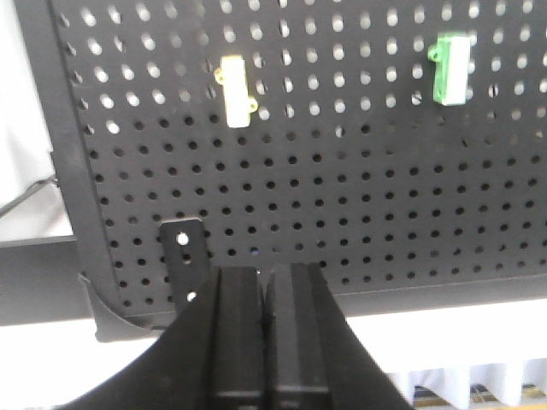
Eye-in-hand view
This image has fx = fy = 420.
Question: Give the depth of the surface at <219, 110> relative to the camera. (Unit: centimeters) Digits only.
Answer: 26

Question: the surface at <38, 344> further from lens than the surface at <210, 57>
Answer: yep

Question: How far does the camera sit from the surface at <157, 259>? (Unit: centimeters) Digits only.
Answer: 30

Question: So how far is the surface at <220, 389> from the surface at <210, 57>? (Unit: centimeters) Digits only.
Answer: 22

